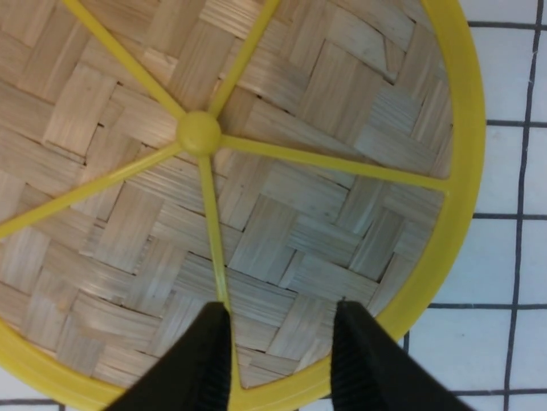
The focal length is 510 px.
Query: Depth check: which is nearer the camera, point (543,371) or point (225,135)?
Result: point (225,135)
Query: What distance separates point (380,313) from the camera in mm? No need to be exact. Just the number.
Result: 201
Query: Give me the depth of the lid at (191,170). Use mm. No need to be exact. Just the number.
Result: 173
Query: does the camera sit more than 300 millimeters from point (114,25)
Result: no
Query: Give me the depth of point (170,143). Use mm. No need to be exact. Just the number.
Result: 171
